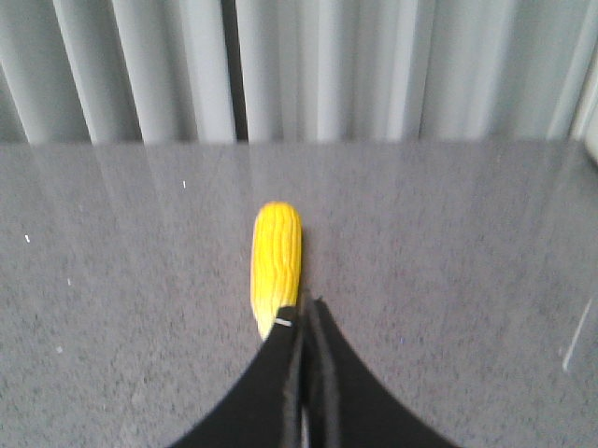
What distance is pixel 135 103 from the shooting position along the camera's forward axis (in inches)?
29.85

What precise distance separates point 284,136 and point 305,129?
0.04 metres

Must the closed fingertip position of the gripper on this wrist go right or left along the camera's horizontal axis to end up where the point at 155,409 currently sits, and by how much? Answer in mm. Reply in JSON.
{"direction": "left", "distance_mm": 111}

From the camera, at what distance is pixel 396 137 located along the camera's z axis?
2.436 feet

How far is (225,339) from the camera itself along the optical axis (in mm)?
411

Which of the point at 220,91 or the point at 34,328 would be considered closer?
the point at 34,328

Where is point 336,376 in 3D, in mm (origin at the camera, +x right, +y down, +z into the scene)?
(7, 28, 80)

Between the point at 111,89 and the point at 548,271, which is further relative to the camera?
the point at 111,89

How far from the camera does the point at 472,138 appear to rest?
0.75 meters

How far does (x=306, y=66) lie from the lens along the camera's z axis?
0.70 metres

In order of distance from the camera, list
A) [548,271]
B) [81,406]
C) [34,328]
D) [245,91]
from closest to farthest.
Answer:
1. [81,406]
2. [34,328]
3. [548,271]
4. [245,91]

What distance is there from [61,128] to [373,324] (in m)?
0.62

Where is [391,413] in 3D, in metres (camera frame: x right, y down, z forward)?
(0.014, 0.030, 0.069)

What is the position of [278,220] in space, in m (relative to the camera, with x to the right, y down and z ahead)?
(-0.018, 0.008, 0.480)

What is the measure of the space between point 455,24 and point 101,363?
0.61 meters

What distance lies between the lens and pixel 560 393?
0.36 m

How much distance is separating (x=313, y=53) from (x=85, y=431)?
0.55 m

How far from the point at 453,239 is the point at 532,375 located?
0.18 m

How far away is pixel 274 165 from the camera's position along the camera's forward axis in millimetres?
678

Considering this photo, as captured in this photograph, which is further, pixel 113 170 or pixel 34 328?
pixel 113 170

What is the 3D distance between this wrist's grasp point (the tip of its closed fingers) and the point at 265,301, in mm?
288

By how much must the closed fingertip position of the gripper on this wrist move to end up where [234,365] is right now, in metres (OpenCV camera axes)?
(-0.054, 0.096, 0.271)

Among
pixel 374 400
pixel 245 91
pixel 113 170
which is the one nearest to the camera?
pixel 374 400

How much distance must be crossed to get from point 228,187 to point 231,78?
19.1cm

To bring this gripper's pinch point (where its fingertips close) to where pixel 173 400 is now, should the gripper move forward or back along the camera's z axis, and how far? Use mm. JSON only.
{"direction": "forward", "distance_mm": 246}

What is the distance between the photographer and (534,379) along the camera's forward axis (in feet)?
1.22

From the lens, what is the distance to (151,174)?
66.4 centimetres
